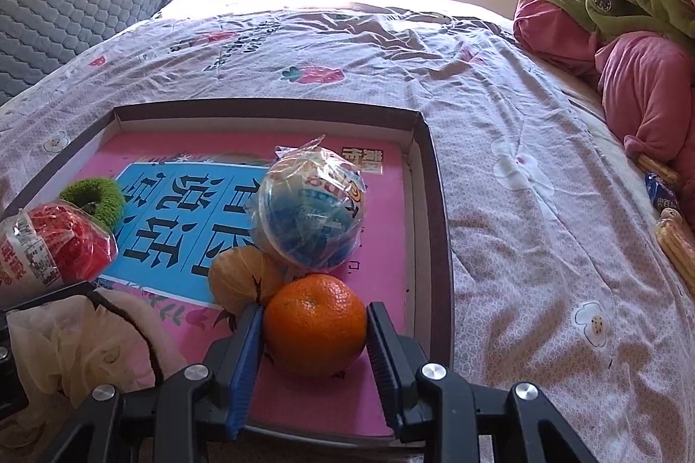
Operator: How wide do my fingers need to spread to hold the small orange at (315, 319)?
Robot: about 0.037 m
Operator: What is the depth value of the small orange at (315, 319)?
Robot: about 0.102 m
